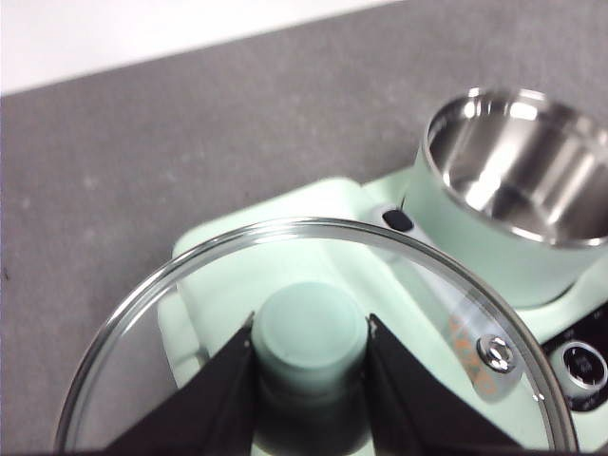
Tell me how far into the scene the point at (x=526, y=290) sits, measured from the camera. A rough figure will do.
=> Approximately 31 centimetres
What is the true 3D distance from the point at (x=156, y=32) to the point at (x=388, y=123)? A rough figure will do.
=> Approximately 33 centimetres
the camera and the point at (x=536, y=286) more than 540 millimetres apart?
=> No
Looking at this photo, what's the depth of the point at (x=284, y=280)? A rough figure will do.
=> Approximately 19 centimetres
